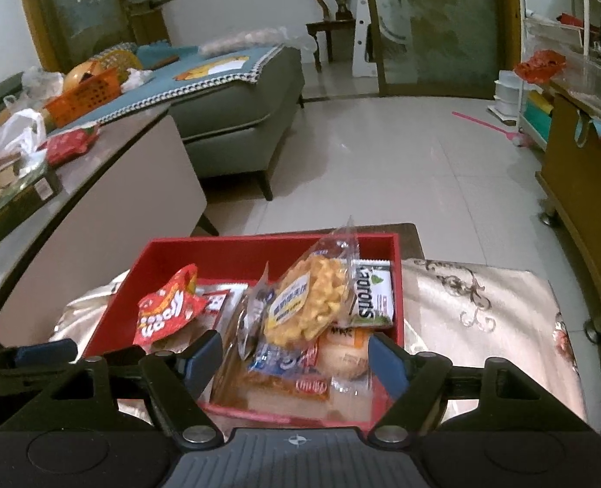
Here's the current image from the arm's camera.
foreground pick, the red bag seen at (70, 143) vs the counter seen at (76, 173):
counter
Distance (pixel (459, 139), the counter seen at (76, 173)) (millimeters):
1253
the waffle pack seen at (311, 304) depth value (millimeters):
227
spatial distance the waffle pack seen at (311, 304) to pixel (186, 222) (millimeters):
601
further back: pixel (467, 429) or pixel (89, 70):
pixel (89, 70)
range to pixel (69, 288) (millimeters):
398
Euclidean distance the red bag seen at (70, 143) to pixel (136, 265) (millimeters):
443
